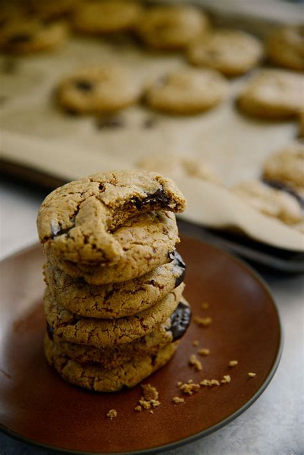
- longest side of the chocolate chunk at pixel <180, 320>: 2 cm
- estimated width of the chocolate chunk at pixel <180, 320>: 1 cm
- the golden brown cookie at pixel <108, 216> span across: 7 cm
